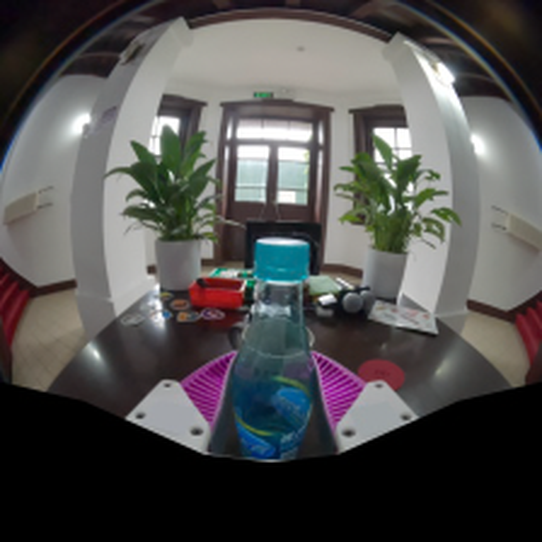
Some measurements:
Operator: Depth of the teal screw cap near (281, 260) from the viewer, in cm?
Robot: It's about 9.6 cm away.
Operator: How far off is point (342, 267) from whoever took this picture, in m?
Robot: That's 3.526 m.
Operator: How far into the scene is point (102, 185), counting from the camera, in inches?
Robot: 32.9 in or so.
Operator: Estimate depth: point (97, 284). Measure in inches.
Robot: Approximately 40.3 in.
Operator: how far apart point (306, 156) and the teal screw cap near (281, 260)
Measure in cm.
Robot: roughly 390.1 cm
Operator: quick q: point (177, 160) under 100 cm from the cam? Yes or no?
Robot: Yes
